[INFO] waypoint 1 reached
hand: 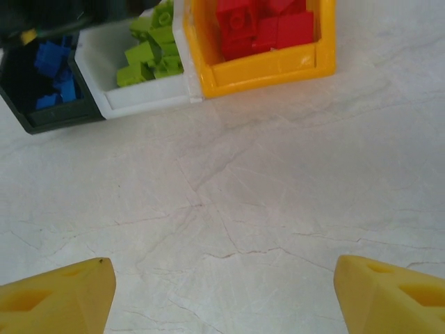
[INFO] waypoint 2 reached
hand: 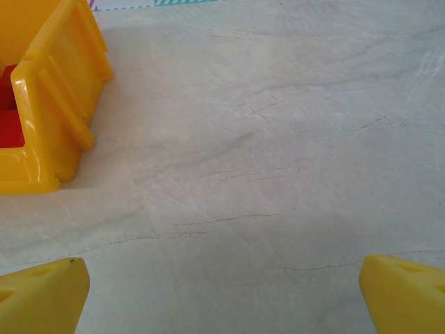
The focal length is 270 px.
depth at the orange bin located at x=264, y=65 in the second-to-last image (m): 0.235
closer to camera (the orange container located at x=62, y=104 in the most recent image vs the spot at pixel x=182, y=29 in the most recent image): orange container located at x=62, y=104 in the most recent image
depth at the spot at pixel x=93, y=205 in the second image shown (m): 0.183
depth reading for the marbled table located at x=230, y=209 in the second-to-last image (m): 0.253
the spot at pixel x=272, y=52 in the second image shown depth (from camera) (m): 0.275
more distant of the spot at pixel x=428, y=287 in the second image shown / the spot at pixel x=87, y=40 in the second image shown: spot at pixel x=87, y=40 in the second image shown
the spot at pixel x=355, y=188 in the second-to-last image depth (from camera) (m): 0.221
